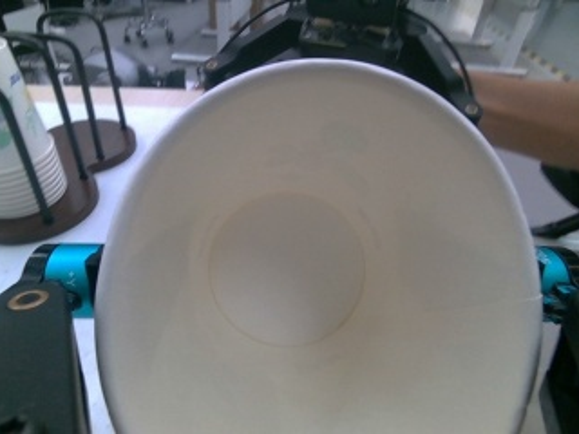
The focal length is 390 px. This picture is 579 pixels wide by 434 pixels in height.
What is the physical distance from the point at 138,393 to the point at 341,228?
7.0 centimetres

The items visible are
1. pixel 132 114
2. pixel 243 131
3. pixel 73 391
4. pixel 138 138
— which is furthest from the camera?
pixel 132 114

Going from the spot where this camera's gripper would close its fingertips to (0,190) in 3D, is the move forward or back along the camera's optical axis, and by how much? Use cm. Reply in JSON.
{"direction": "forward", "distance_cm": 16.6}

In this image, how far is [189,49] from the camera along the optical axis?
2861 mm

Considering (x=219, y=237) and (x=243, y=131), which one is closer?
(x=243, y=131)

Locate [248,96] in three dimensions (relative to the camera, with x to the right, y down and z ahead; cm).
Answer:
(-0.9, -2.5, 8.1)

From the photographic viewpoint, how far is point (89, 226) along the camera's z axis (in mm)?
314

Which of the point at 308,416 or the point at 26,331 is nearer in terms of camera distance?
the point at 26,331

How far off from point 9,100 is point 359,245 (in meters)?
0.27

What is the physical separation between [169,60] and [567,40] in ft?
10.84

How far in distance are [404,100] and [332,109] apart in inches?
0.59

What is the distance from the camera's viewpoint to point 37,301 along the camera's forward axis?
0.07m

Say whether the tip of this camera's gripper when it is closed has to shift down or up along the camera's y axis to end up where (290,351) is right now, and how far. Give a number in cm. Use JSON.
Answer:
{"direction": "down", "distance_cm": 3.3}

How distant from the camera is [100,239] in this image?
0.30 m

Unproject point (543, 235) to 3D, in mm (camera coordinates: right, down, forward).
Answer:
(782, 58, 1270)

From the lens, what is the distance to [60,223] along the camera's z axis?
0.987 ft

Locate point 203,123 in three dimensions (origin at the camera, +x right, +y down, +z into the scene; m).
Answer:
(-0.018, -0.019, 0.080)

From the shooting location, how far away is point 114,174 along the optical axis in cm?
37.7

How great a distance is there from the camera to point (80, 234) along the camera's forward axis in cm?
30.6

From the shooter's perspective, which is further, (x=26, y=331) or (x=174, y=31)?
(x=174, y=31)

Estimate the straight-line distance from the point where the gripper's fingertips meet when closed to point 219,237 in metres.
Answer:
0.02

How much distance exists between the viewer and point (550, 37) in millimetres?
3563

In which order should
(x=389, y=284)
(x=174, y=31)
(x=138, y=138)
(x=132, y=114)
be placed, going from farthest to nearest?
(x=174, y=31) > (x=132, y=114) > (x=138, y=138) > (x=389, y=284)

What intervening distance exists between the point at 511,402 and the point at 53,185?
1.103ft

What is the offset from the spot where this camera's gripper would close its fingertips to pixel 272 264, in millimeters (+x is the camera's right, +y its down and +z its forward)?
(-6, 7, 6)

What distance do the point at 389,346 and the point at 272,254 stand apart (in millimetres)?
41

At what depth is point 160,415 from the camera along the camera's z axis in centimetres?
7.7
